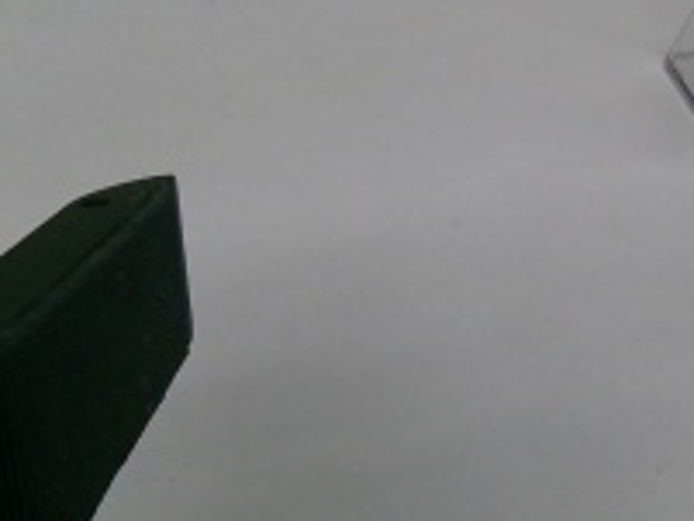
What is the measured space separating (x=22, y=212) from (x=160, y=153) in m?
0.035

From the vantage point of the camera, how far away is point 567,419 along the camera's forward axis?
0.174 metres

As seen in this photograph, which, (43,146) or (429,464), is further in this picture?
(43,146)

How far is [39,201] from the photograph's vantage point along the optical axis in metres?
0.194

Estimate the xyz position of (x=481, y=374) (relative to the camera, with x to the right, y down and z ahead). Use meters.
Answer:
(0.032, 0.027, 0.178)

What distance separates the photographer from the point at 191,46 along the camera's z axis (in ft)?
0.735

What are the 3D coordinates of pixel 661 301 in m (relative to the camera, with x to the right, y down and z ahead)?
(0.084, 0.011, 0.191)

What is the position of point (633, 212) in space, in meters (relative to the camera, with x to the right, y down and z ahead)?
(0.082, -0.014, 0.206)

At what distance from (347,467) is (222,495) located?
0.026 m

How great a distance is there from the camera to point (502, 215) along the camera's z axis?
20.2cm

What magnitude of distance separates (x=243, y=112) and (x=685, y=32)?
143 mm

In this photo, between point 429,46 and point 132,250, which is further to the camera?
point 429,46

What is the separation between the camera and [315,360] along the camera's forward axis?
6.99 inches

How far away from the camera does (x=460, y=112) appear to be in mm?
219

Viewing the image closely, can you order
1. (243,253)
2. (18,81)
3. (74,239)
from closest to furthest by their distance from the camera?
(74,239) → (243,253) → (18,81)

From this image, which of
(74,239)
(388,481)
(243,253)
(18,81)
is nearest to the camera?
(74,239)

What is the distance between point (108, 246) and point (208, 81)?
146 millimetres

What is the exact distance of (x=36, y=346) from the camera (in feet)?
0.232

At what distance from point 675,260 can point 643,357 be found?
33mm

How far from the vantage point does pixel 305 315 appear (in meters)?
0.183

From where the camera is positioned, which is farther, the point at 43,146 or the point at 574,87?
the point at 574,87

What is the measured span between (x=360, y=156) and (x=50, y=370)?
0.473 ft

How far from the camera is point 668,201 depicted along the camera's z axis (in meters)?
0.209
